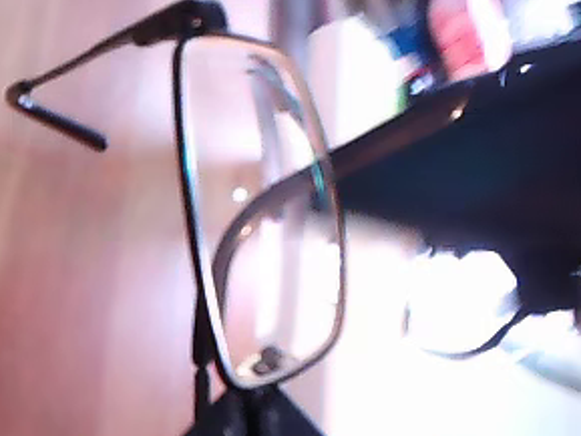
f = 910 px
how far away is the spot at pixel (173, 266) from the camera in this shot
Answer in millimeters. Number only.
303

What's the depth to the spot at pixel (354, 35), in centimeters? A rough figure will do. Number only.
50

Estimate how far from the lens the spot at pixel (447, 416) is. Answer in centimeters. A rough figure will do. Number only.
50

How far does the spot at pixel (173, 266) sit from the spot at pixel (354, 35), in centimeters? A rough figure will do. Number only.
24

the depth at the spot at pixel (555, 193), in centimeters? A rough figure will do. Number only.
19

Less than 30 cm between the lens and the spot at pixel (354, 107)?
No.

